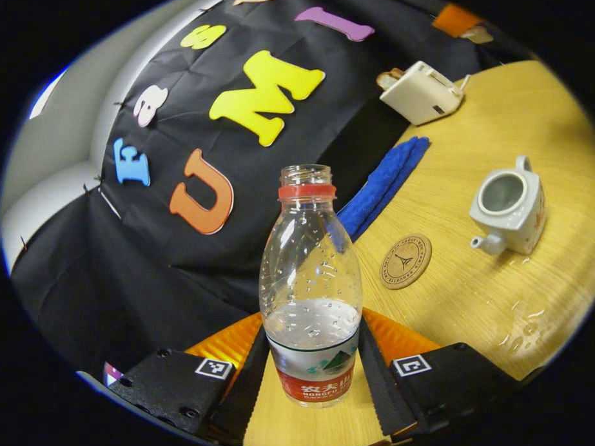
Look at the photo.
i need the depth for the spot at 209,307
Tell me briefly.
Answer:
Estimated at 74.6 cm.
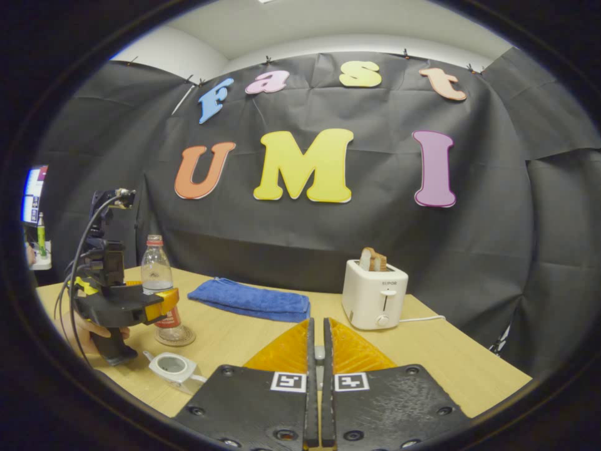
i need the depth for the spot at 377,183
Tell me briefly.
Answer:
Estimated at 59.7 cm.
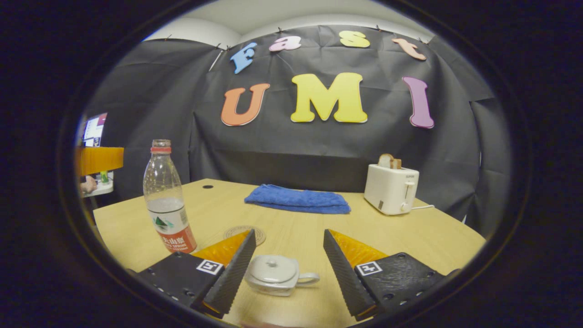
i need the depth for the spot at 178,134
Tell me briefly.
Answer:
Estimated at 74.0 cm.
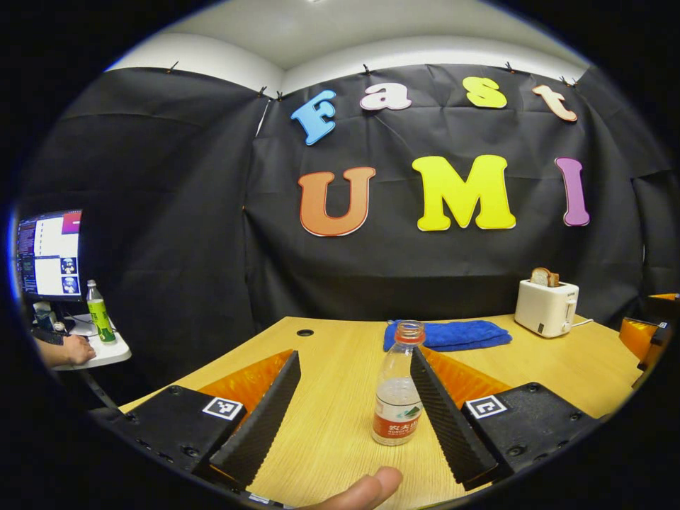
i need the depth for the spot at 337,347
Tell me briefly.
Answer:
Estimated at 55.1 cm.
